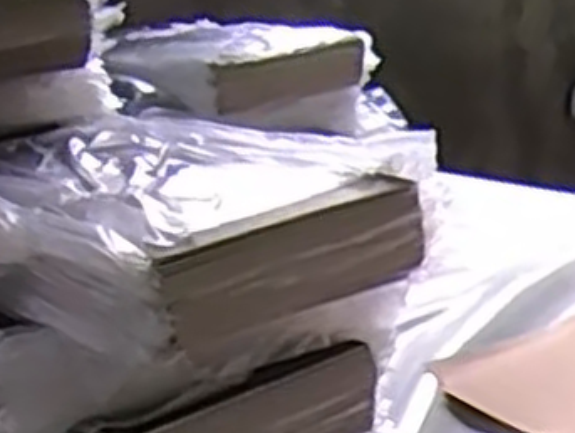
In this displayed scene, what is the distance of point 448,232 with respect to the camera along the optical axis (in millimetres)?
1585

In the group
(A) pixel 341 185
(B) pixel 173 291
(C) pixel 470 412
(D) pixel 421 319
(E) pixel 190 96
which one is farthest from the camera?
(E) pixel 190 96

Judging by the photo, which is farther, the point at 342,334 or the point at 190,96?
the point at 190,96

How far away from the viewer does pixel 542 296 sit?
126.2 centimetres

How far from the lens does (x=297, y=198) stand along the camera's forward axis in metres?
0.787

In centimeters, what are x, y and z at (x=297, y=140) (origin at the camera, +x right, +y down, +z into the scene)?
(0.7, -5.8, 88.9)

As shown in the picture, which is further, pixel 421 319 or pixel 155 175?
pixel 421 319

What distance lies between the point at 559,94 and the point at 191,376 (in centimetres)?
222.7

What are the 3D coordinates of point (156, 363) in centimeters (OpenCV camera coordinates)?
(-7.7, 8.7, 67.4)

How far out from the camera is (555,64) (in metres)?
2.781

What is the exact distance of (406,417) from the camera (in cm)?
102.3

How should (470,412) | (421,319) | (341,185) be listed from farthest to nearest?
(421,319) → (470,412) → (341,185)

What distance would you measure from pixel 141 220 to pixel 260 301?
0.323ft

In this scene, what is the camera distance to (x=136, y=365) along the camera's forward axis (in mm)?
683

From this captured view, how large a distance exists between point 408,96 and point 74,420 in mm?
1909

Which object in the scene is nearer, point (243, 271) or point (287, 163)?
point (243, 271)

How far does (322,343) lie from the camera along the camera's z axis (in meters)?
0.822

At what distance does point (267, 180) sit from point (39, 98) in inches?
12.33

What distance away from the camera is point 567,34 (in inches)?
109.95

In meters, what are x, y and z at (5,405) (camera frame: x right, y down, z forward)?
(-0.170, 0.113, 0.677)

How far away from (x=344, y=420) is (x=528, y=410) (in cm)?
25.5

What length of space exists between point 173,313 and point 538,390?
0.510 metres

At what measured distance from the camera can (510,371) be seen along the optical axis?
42.88 inches
